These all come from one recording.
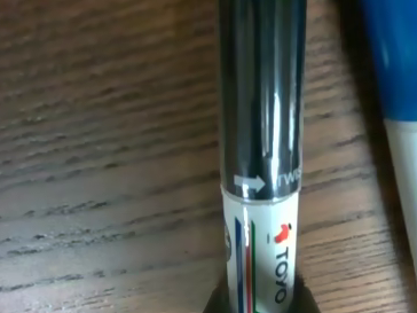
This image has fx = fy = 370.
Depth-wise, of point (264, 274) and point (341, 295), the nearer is point (264, 274).
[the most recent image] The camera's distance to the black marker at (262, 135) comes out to 0.062 m.
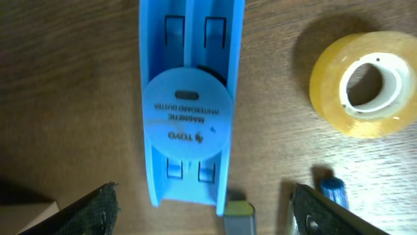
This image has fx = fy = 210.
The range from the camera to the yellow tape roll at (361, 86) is 0.127 m.
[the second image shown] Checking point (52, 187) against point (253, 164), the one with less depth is point (253, 164).
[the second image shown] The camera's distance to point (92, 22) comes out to 0.136 m.
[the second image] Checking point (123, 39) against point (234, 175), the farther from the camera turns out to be point (234, 175).
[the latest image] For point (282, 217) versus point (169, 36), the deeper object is point (282, 217).
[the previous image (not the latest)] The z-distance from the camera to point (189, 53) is 0.073 m.
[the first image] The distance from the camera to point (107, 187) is 0.088 m.
